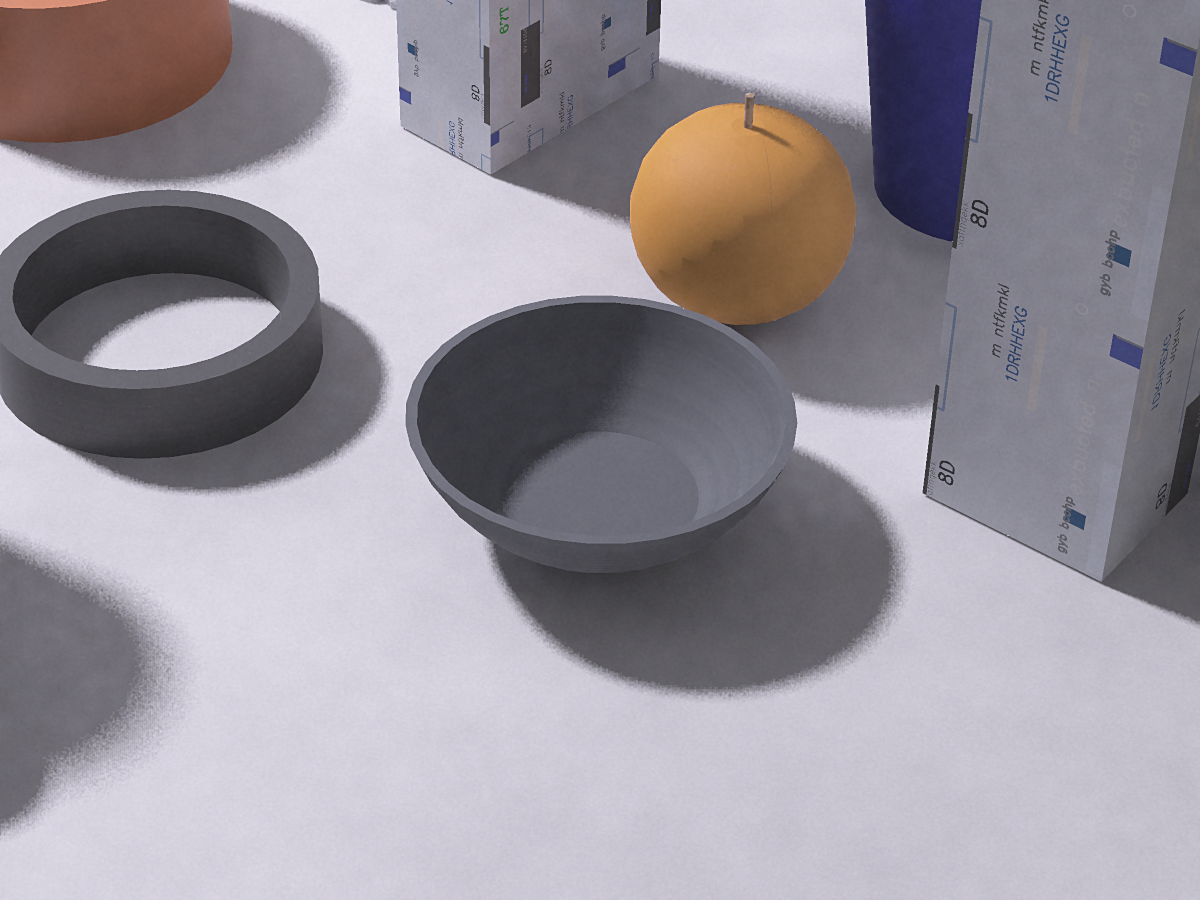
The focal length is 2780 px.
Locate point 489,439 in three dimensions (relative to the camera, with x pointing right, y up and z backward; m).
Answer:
(-0.029, 0.003, -0.742)

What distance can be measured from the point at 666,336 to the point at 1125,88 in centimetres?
16.6

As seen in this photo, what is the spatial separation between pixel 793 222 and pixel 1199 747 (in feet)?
0.61

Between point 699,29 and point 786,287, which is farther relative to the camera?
point 699,29

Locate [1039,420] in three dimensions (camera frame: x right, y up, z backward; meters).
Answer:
(0.111, 0.007, -0.700)

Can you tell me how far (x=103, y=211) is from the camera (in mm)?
794

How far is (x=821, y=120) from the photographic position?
88.0cm

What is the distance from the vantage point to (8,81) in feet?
2.79

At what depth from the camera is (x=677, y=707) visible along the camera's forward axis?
2.229 feet

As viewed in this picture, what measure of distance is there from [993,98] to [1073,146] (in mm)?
23

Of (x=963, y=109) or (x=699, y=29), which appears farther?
(x=699, y=29)

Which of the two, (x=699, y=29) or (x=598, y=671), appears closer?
(x=598, y=671)

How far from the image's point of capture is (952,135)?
2.631 feet

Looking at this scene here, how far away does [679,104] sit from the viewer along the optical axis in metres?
0.89

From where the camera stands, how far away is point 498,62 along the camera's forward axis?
0.83 meters

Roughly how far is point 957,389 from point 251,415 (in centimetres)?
19.0

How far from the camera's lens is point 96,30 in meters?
0.84
